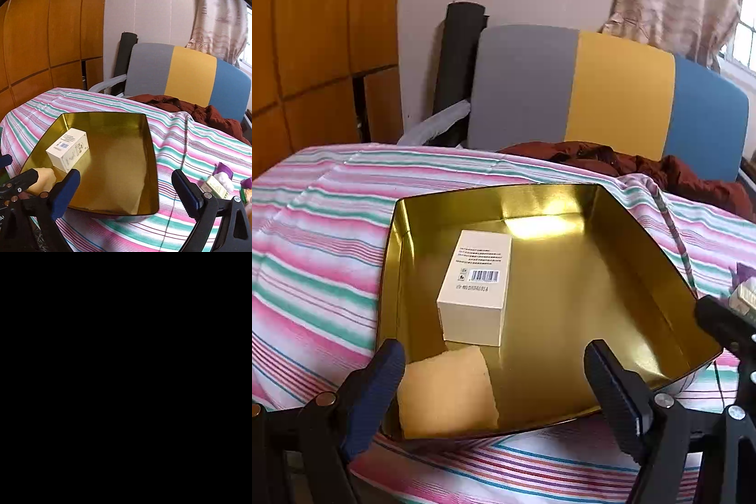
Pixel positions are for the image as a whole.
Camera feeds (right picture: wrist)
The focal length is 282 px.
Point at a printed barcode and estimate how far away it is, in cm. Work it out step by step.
Position in the image: (485, 276)
Edges: (470, 275), (498, 276)
Size in pixels = sqrt((498 - 470)^2 + (276 - 275)^2) = 28 px
Real size: about 2.2 cm
Distance = focal length * real size / size in pixels = 282 * 2.2 / 28 = 22.2 cm
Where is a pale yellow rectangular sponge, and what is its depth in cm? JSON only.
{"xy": [448, 395], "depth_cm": 16.8}
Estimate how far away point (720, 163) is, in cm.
78.7
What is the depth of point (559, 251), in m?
0.338
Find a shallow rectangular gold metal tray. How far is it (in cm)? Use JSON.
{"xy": [628, 293], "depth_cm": 28.9}
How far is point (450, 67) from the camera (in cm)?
96.9
